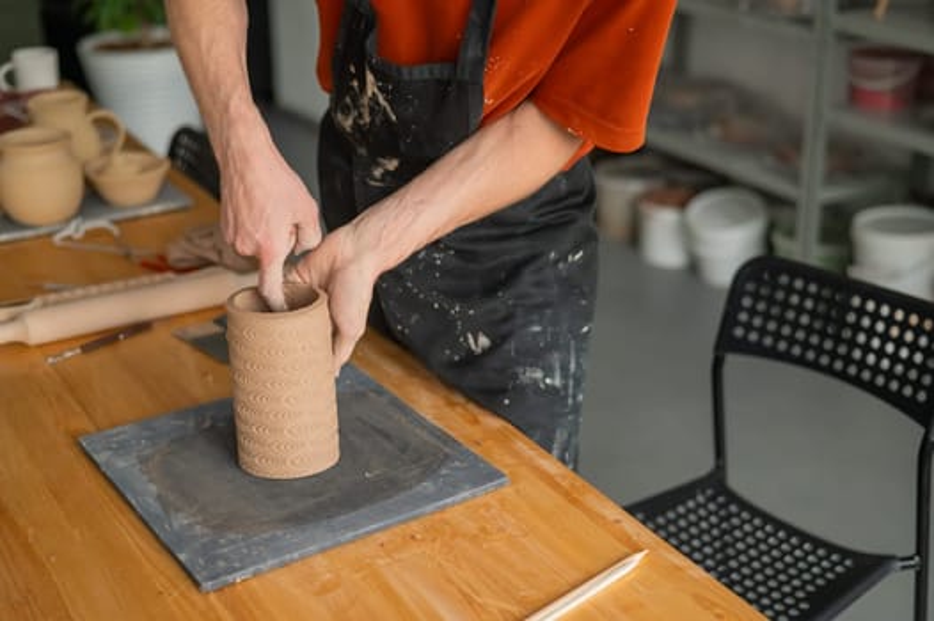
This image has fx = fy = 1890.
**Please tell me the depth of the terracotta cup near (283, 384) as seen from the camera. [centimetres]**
around 148.7 centimetres

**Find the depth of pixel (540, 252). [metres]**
around 1.773 metres

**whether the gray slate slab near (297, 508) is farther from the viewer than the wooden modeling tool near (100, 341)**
no

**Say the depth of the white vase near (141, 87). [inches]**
around 143.2 inches

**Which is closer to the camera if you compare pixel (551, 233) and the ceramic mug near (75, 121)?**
pixel (551, 233)

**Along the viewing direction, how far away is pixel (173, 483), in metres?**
around 1.508 metres

